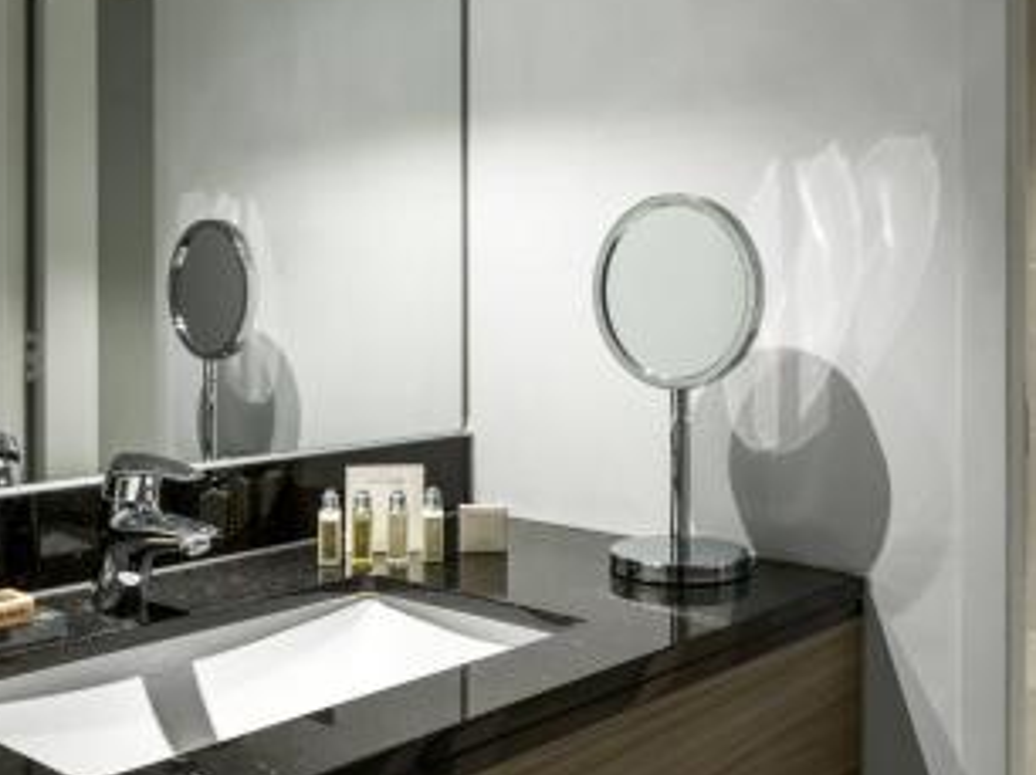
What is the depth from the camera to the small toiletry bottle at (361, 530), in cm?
154.3
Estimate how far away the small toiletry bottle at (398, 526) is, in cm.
155.9
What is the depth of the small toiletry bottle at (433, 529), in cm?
159.0
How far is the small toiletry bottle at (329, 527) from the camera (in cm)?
155.1
